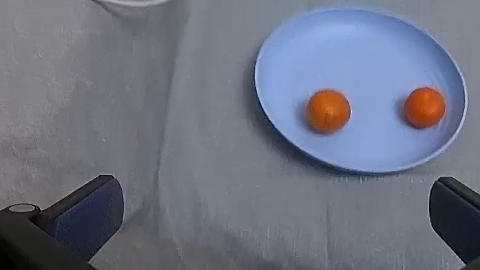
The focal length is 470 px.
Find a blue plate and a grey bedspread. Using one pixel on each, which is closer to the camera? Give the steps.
Blue plate: pixel (357, 37), depth ≈ 48.8 cm
Grey bedspread: pixel (27, 49), depth ≈ 27.3 cm
Comparison: 27.3 < 48.8
Closer to the camera: grey bedspread
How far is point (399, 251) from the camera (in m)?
0.34
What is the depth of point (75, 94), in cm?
28.2
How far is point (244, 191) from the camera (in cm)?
37.7
